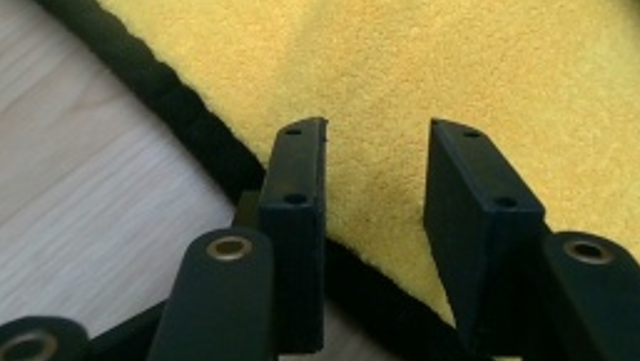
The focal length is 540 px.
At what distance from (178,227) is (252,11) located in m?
0.055

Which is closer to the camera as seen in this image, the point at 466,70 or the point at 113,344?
the point at 113,344

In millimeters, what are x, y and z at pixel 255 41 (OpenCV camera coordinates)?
(-15, -32, 123)

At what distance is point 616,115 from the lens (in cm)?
13.0

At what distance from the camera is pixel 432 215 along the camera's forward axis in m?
0.097

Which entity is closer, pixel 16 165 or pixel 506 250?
pixel 506 250

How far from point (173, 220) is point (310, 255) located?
0.156 ft

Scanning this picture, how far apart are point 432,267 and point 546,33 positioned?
79 mm

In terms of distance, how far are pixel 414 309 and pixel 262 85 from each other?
0.181 feet

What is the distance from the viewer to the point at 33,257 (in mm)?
108

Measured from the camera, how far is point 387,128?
115 millimetres

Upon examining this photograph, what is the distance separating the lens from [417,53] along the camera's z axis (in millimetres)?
128

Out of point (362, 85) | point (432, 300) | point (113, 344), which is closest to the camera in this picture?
point (113, 344)

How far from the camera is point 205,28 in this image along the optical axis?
123 millimetres

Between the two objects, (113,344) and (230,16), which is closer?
(113,344)

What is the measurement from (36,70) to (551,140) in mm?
120

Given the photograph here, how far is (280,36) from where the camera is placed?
0.125 m

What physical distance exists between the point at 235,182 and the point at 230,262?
0.045 m

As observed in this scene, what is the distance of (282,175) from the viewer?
0.263 ft

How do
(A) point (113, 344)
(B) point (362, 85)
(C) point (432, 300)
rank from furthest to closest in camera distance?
(B) point (362, 85) → (C) point (432, 300) → (A) point (113, 344)

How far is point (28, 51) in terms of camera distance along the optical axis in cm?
12.6

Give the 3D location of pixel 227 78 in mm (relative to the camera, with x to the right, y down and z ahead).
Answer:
(-20, -22, 115)

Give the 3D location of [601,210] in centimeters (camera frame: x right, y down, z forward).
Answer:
(6.0, 0.6, 11.5)
